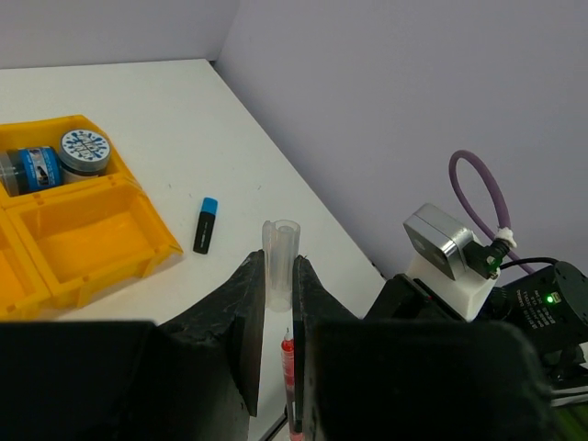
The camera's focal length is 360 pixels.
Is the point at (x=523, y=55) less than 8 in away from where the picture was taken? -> No
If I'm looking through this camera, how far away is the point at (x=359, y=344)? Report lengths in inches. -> 1.3 in
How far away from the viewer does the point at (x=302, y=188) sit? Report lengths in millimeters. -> 790 mm
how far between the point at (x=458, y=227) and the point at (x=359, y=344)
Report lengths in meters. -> 0.217 m
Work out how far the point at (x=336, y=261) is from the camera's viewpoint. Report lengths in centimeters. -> 72.4 cm
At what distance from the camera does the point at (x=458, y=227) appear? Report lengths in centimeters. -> 22.6 cm
